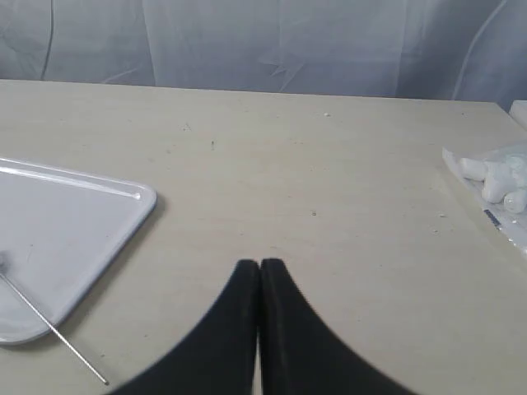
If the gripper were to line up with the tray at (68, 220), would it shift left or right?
That's left.
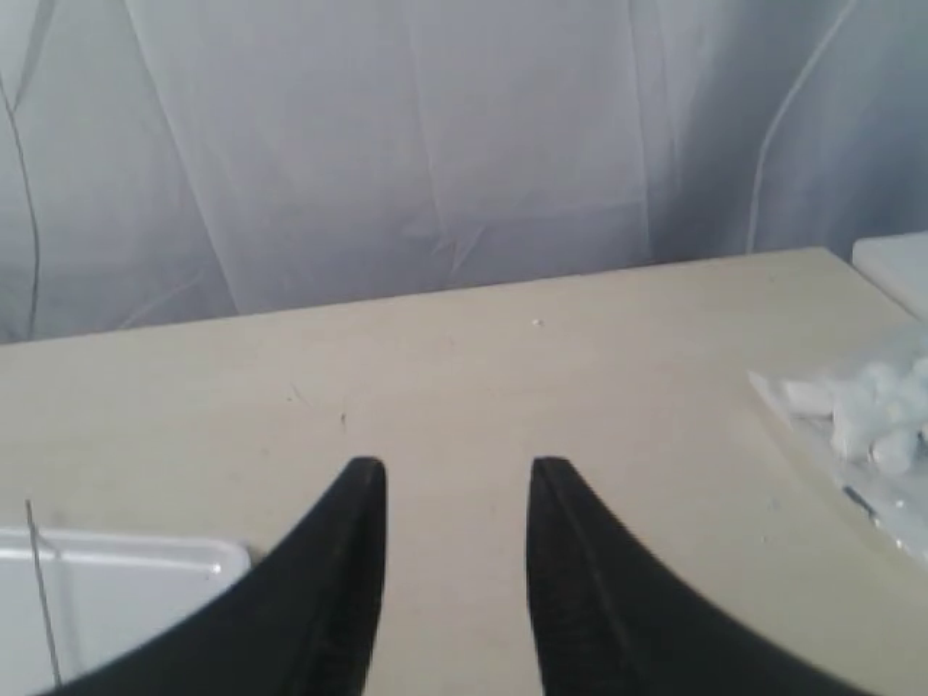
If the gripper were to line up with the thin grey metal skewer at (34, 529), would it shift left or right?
That's left.
